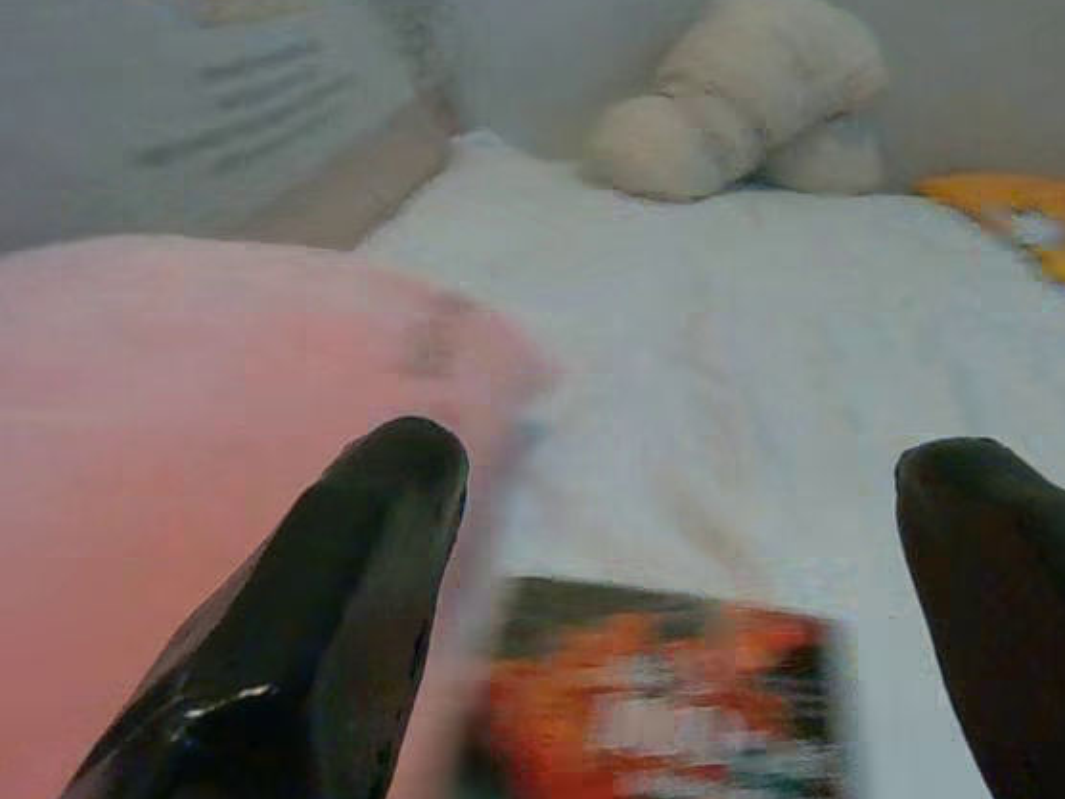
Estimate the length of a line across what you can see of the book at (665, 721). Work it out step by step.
True span ~ 14.3 cm
Opposite edges: (468, 721), (838, 721)
Apparent span = 838 - 468 = 370 px
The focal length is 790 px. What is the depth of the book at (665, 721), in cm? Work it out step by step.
Depth = focal length * true span / apparent span = 790 * 14.3 / 370 = 30.5 cm
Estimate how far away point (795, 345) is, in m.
0.65
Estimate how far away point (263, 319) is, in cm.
28.9
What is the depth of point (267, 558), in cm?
6.9
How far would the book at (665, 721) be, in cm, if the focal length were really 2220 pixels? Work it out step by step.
Depth = focal length * true span / apparent span = 2220 * 14.3 / 370 = 85.8 cm
